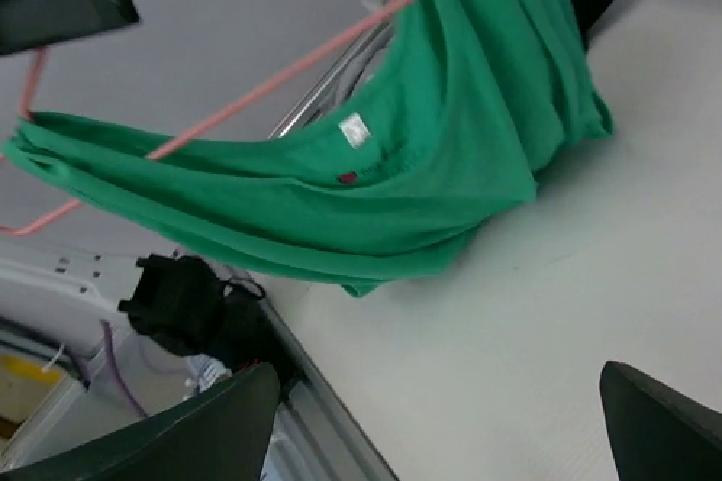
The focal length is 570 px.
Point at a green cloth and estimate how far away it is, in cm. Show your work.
Position in the image: (480, 91)
Edges: (146, 226), (586, 67)
Apparent size = √((586 − 146)² + (226 − 67)²) = 468 px
True size ≈ 31.7 cm
Depth = focal length × true size / apparent size = 570 × 31.7 / 468 = 38.6 cm
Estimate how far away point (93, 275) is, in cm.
52.1
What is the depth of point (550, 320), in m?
0.46
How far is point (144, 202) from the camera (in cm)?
33.5
